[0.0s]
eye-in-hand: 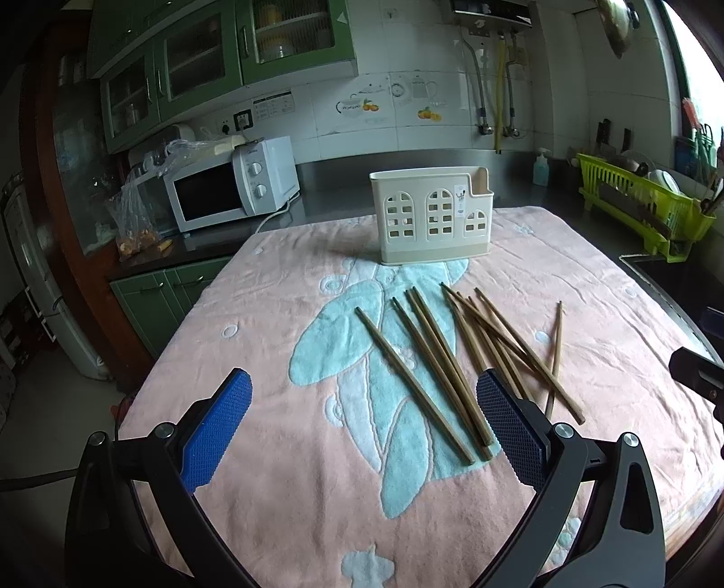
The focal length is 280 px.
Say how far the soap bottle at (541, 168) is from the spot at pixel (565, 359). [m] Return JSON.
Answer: {"result_m": 1.012}
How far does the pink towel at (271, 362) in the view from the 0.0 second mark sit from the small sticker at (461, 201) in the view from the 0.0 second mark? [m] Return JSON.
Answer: {"result_m": 0.349}
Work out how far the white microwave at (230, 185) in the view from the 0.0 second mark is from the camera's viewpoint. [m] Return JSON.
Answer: {"result_m": 0.805}
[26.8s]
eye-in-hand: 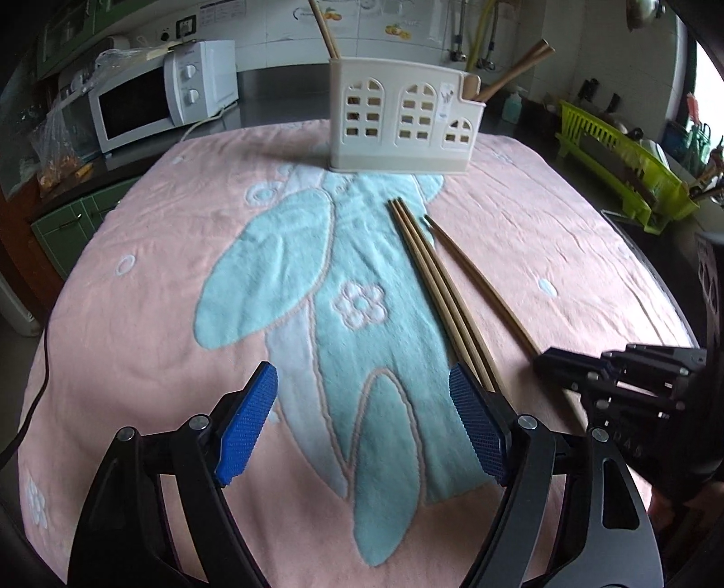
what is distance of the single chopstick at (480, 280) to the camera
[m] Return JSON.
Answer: {"result_m": 0.214}
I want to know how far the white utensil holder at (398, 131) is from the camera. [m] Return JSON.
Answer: {"result_m": 0.288}
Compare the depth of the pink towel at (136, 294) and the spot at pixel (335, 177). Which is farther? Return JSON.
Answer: {"result": "spot at pixel (335, 177)"}
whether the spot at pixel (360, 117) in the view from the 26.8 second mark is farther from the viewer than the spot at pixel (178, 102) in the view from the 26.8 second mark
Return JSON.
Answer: {"result": false}
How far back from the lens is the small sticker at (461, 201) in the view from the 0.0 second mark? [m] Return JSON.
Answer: {"result_m": 0.396}
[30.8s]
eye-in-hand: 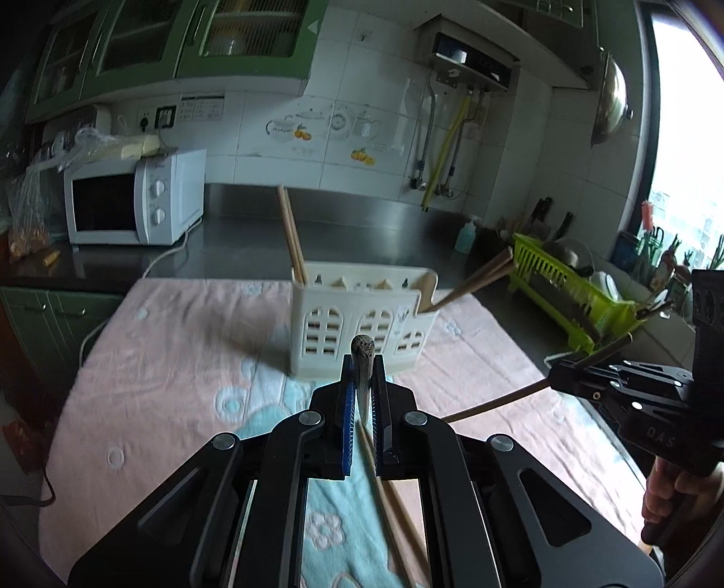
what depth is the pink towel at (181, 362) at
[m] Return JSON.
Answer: {"result_m": 0.319}
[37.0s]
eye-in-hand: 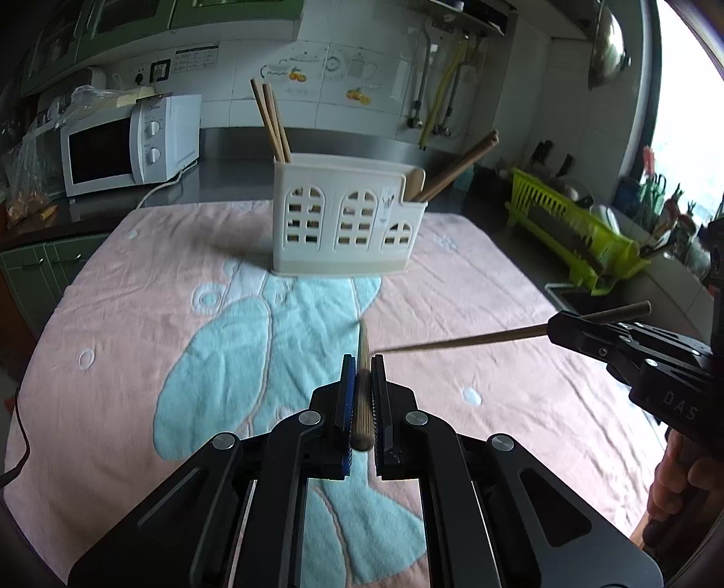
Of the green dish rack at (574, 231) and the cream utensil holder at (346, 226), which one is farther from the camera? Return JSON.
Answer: {"result": "green dish rack"}
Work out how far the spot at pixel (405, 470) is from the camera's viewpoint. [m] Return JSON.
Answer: {"result_m": 0.067}
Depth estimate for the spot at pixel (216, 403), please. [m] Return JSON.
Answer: {"result_m": 0.196}
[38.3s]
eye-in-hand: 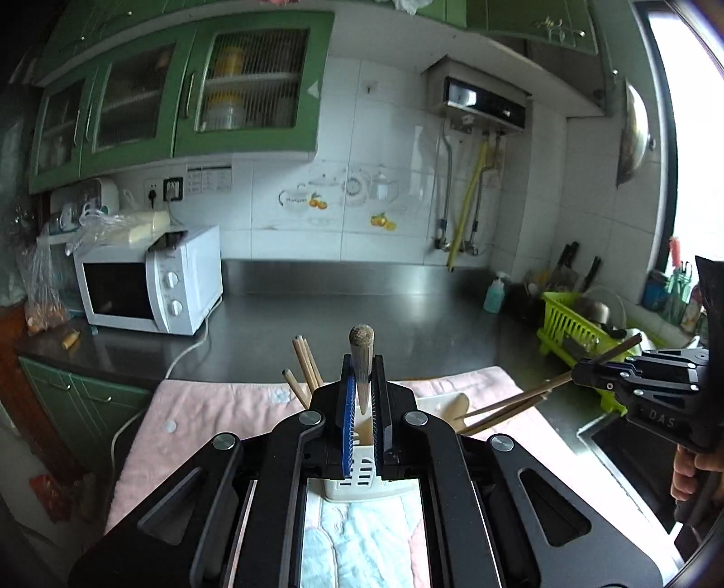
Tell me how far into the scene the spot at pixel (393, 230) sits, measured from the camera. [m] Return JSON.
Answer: {"result_m": 1.034}
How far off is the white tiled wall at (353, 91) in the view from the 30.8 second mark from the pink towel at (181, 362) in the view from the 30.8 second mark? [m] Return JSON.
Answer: {"result_m": 1.014}
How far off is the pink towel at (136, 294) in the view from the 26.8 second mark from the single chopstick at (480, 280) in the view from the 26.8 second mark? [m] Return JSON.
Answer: {"result_m": 0.291}
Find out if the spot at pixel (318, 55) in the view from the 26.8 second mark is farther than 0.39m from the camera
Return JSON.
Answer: {"result": true}
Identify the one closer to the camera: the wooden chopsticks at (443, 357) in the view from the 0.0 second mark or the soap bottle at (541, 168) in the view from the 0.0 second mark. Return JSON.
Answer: {"result": "wooden chopsticks"}
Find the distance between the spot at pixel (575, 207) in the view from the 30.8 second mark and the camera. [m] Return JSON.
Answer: {"result_m": 0.837}
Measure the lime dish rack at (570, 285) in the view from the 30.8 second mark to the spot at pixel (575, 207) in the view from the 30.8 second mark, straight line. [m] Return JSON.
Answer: {"result_m": 0.480}
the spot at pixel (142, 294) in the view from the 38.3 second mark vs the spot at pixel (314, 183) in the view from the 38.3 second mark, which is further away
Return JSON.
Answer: {"result": "spot at pixel (314, 183) in the view from the 38.3 second mark"}
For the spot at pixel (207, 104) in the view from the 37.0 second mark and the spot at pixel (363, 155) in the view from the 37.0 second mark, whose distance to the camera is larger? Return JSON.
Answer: {"result": "spot at pixel (363, 155) in the view from the 37.0 second mark"}
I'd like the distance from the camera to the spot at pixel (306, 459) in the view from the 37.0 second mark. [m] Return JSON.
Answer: {"result_m": 0.068}
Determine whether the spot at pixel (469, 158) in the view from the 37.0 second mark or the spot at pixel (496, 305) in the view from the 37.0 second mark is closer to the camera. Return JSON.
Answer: {"result": "spot at pixel (469, 158) in the view from the 37.0 second mark"}
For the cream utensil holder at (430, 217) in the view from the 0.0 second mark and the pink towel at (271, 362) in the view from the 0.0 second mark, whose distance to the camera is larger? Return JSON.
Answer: {"result": "cream utensil holder"}
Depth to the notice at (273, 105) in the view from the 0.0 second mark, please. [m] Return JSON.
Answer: {"result_m": 0.948}
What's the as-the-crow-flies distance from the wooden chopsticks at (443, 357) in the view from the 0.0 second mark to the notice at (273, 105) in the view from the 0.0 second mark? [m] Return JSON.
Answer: {"result_m": 1.195}
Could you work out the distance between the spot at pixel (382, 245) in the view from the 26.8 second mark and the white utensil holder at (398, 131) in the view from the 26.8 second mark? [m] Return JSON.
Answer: {"result_m": 0.161}
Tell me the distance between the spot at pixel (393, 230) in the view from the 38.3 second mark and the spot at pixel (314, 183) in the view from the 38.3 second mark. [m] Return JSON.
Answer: {"result_m": 0.344}
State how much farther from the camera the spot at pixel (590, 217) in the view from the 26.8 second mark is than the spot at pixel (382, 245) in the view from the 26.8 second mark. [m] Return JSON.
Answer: {"result_m": 0.089}
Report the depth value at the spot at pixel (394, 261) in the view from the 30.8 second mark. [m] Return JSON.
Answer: {"result_m": 0.843}
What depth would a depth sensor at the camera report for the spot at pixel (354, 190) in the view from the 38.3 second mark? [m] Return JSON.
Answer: {"result_m": 0.949}
